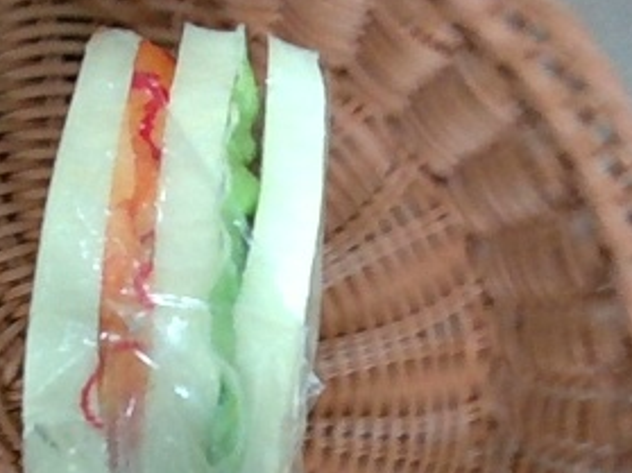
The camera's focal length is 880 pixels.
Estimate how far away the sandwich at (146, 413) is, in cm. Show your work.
Real size ≈ 4.3 cm
Opposite edges: (24, 407), (304, 422)
Apparent size = √((304 − 24)² + (422 − 407)²) = 280 px
Distance from the camera = focal length × real size / apparent size = 880 × 4.3 / 280 = 13.5 cm
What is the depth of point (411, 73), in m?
0.197
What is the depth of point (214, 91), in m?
0.148
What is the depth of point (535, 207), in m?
0.196
